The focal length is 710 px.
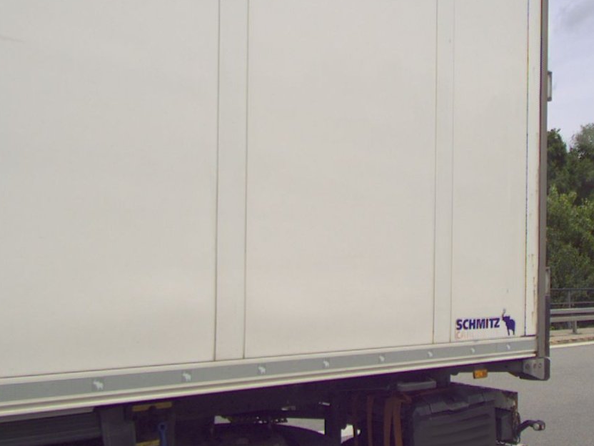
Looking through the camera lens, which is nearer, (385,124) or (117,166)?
(117,166)

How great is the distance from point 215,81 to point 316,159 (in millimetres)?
536

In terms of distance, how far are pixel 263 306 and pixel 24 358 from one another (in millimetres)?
907

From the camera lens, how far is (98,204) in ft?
7.69

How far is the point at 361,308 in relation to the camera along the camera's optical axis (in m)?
3.06

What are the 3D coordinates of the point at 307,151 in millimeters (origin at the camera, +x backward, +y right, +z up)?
(-2923, 44, 276)

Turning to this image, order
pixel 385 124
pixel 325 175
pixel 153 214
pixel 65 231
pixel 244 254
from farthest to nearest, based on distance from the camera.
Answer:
1. pixel 385 124
2. pixel 325 175
3. pixel 244 254
4. pixel 153 214
5. pixel 65 231

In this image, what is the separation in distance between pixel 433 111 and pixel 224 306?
4.78ft

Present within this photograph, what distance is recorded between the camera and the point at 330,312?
116 inches

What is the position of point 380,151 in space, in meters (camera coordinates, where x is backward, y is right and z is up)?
(-3.18, 0.37, 0.31)

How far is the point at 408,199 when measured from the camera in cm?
325

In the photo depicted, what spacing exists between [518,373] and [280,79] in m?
8.91

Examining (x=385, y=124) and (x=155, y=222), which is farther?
(x=385, y=124)

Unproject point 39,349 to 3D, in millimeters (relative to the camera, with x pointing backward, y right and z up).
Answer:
(-2191, -790, -377)

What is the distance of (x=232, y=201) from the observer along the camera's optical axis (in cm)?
267

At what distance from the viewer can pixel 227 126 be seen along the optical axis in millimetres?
2710

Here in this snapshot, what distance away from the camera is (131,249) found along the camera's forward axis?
7.92ft

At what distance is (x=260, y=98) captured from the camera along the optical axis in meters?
2.79

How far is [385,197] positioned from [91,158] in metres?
1.35

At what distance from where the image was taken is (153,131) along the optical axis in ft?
8.17

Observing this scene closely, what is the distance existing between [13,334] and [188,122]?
92 cm

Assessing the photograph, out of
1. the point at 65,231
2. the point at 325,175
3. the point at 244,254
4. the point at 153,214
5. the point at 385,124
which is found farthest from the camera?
the point at 385,124

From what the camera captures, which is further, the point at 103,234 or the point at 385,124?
the point at 385,124
